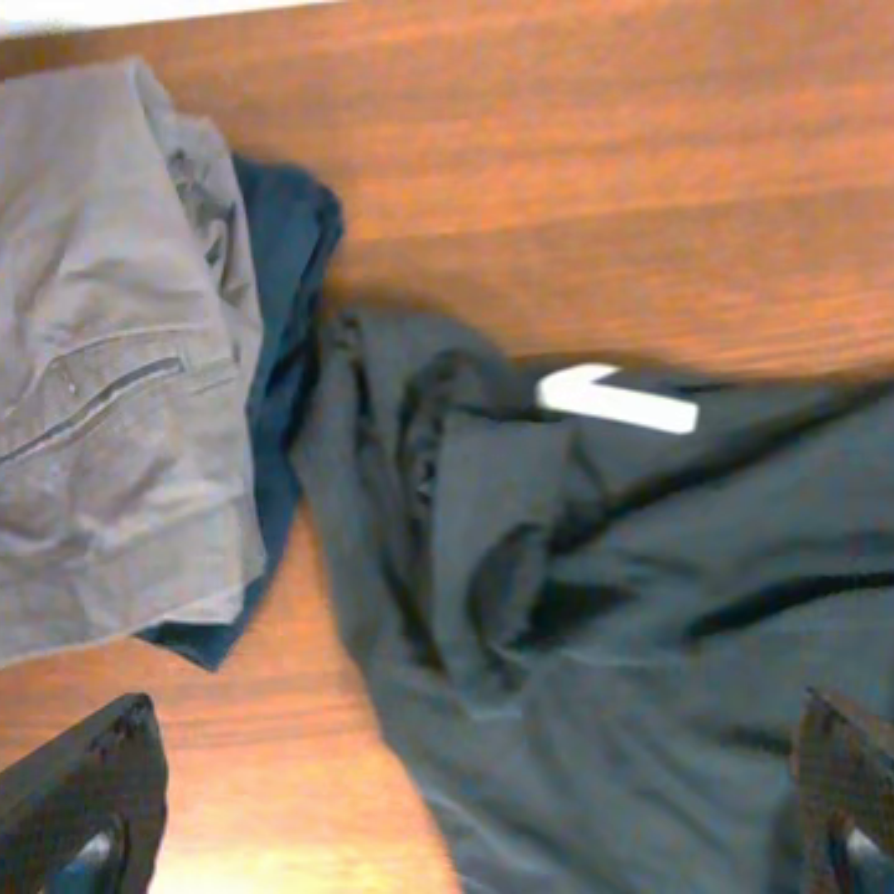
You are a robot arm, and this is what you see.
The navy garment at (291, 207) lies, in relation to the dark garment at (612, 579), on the left side of it in the image.
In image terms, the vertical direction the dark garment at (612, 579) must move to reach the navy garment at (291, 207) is up.
